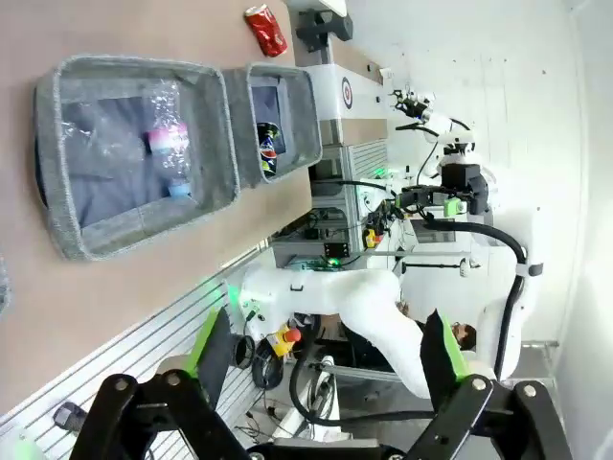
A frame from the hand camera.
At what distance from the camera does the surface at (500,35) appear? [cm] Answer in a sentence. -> Measured from the camera, the surface at (500,35) is 246.3 centimetres away.
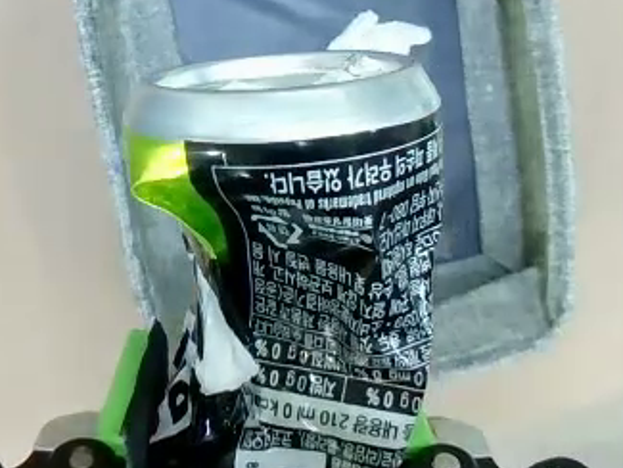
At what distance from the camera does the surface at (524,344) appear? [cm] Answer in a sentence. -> Measured from the camera, the surface at (524,344) is 36.3 centimetres away.
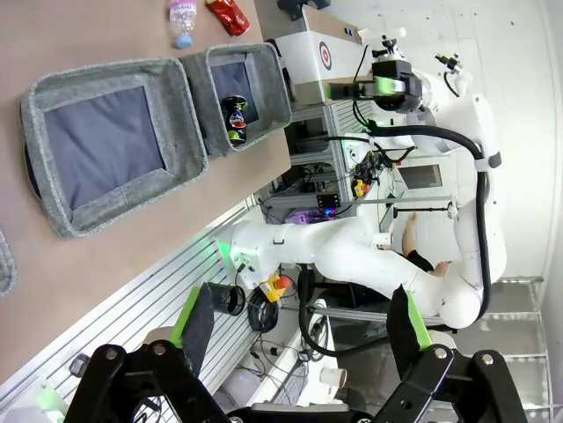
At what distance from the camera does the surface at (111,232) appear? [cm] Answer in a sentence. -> Measured from the camera, the surface at (111,232) is 47.3 centimetres away.
